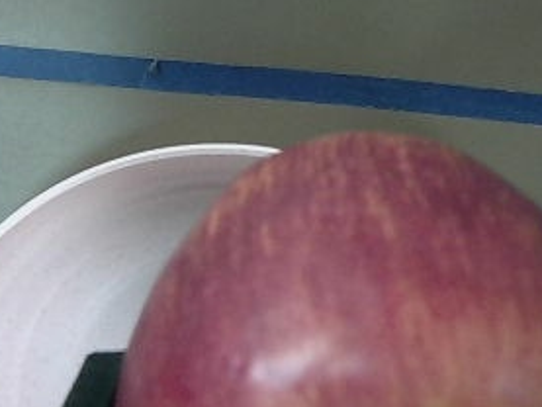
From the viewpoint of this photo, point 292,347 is 10 cm away.
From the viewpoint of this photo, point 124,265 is 30 cm away.
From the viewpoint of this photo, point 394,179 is 12 cm away.
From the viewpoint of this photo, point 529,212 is 12 cm away.
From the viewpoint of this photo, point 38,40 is 28 cm away.
